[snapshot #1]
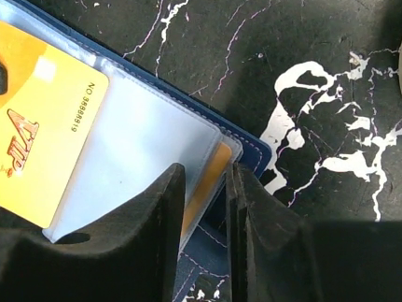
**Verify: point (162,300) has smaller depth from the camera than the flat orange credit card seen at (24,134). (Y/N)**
Y

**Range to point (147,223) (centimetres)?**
8.5 centimetres

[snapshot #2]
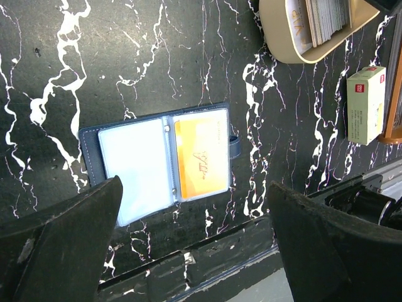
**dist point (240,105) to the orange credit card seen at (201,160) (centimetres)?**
8.5 centimetres

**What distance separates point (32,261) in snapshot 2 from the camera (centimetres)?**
7.0 centimetres

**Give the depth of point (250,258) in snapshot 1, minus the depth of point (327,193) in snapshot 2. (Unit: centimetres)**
-38.2 centimetres

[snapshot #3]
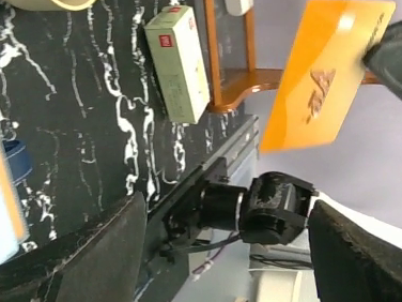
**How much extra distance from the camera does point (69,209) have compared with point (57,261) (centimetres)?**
24.7 centimetres

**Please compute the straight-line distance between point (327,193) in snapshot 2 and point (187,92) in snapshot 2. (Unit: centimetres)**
35.0 centimetres

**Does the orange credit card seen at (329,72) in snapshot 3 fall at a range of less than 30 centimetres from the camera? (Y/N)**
Y

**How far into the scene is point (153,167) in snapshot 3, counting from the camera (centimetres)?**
45.9 centimetres

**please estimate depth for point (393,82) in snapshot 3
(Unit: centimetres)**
21.6 centimetres

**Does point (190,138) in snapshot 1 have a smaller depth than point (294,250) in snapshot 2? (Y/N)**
N

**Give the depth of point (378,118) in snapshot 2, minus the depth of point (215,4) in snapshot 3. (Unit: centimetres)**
-15.6 centimetres

